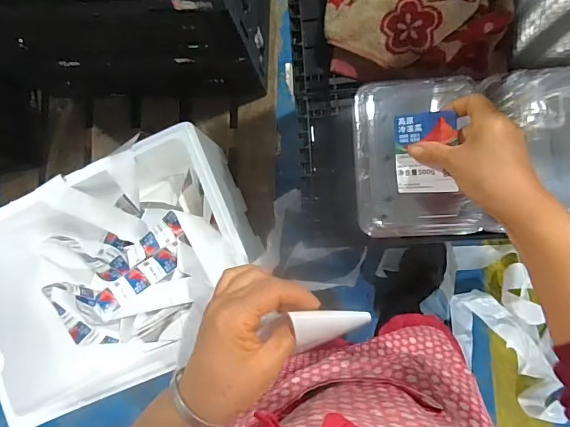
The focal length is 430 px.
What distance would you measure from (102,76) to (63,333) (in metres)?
0.649

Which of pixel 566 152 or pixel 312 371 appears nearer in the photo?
pixel 566 152

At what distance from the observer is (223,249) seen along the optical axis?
804mm

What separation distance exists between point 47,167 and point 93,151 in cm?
14.1

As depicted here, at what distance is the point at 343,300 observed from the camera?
3.681 feet

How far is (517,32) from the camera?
0.497 metres

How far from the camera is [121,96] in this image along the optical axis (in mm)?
1094

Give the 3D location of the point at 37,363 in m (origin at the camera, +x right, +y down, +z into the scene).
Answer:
(-0.553, 0.335, 0.936)

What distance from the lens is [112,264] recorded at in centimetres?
104.8

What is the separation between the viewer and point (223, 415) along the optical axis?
11.89 inches

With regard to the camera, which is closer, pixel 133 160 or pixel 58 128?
pixel 133 160

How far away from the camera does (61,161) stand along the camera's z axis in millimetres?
1142

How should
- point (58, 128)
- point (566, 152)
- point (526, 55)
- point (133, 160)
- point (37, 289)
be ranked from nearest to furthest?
point (566, 152) → point (526, 55) → point (133, 160) → point (37, 289) → point (58, 128)

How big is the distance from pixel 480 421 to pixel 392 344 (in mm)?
175

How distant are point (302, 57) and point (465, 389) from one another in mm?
481

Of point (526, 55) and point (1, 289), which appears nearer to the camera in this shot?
point (526, 55)

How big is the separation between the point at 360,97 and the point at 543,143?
19.1 centimetres

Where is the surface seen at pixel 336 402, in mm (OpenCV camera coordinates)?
(44, 163, 374)

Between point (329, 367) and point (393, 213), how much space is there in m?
0.213

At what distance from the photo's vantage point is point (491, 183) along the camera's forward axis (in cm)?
35.9

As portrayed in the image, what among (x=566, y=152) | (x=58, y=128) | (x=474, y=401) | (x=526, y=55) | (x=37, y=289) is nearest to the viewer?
(x=566, y=152)

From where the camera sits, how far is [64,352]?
1002 mm

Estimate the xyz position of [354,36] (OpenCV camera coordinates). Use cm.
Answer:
(8.3, -21.3, 51.2)
